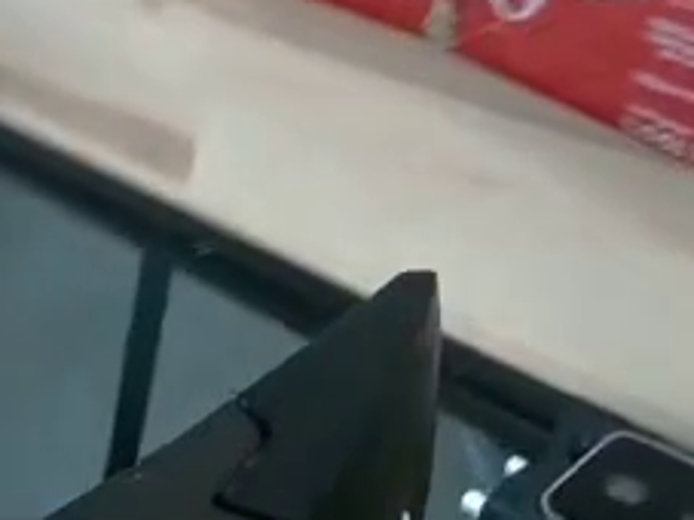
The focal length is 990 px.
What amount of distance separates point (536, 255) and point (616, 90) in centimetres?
5.6

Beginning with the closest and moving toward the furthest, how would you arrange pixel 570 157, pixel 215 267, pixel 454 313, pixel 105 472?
pixel 570 157 < pixel 454 313 < pixel 215 267 < pixel 105 472

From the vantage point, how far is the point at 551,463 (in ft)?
0.735

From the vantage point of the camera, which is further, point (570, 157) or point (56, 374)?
point (56, 374)

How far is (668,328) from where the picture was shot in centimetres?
23.7

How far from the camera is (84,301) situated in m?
0.378

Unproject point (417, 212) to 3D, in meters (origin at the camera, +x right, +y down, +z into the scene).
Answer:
(0.020, -0.013, 0.280)

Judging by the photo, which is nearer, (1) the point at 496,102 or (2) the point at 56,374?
(1) the point at 496,102

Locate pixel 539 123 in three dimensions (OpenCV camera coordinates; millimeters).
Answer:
(50, -35, 251)

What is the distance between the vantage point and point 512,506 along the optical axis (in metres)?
0.216

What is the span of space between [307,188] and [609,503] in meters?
0.137

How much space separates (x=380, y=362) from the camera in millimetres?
84

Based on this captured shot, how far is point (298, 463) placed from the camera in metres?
0.069

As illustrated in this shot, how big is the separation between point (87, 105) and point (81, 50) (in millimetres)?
19

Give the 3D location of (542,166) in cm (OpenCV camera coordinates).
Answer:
(5.0, -2.4, 25.2)

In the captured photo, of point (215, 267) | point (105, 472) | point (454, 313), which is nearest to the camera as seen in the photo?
point (454, 313)

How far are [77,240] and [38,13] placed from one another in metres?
0.082

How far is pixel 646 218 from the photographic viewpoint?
0.236 metres

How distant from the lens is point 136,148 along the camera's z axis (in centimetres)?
35.0

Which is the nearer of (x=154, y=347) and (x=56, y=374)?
(x=154, y=347)

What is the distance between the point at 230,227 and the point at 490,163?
9.9 cm

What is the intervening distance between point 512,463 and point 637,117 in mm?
95

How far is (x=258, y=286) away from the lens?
32.2 cm
